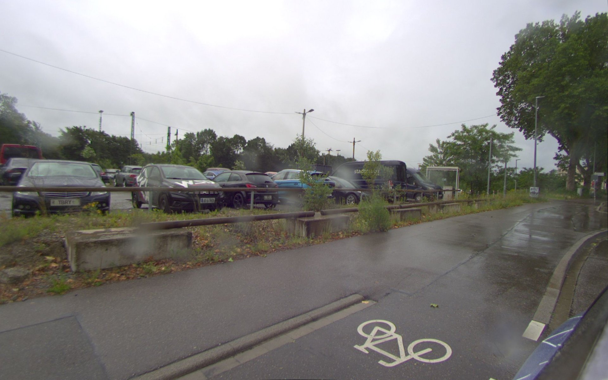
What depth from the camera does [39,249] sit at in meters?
4.31

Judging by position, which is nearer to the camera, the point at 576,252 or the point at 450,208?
the point at 576,252

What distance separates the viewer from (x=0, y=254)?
13.2ft

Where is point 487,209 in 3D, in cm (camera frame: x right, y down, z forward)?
(912, 109, 1525)

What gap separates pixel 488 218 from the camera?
11.7 metres

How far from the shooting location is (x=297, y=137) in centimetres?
1113

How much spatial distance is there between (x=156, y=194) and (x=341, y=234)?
18.1 feet

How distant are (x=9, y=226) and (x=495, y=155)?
30437 millimetres

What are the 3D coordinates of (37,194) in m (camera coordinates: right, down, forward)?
(-4.82, 0.14, 5.78)

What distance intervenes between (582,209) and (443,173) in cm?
964

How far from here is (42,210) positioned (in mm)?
5958

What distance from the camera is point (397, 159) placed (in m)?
16.7

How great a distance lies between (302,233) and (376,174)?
307 inches

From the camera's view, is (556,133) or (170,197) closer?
(170,197)

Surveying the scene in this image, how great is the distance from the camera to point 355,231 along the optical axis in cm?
786

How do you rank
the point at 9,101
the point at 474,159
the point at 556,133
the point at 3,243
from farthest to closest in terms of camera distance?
the point at 9,101 > the point at 556,133 > the point at 474,159 > the point at 3,243

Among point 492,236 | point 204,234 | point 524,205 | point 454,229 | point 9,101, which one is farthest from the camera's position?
point 9,101

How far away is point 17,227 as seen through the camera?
15.3ft

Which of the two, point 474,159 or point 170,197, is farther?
point 474,159

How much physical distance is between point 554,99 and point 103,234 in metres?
49.6

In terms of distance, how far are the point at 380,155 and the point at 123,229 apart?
1101cm

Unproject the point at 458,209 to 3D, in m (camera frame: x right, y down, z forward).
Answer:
(6.81, 0.94, 13.51)

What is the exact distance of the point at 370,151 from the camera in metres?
13.7
